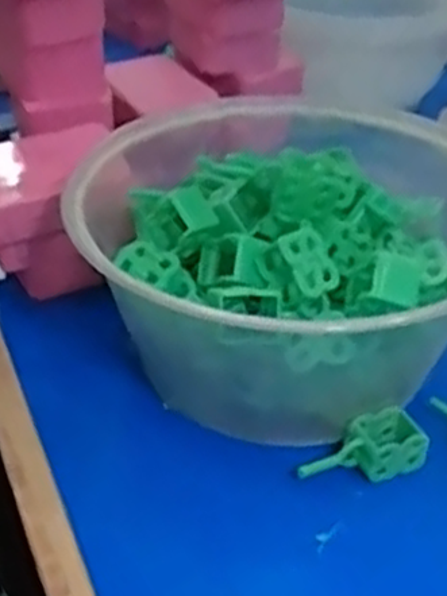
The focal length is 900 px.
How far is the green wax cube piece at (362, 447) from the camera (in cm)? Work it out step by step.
Opposite edges: (295, 472), (426, 435)
True span ≈ 4.8 cm
Span in pixels = √((426 − 295)² + (472 − 435)²) = 136 px
Distance = focal length × true span ÷ span in pixels = 900 × 4.8 ÷ 136 = 31.8 cm
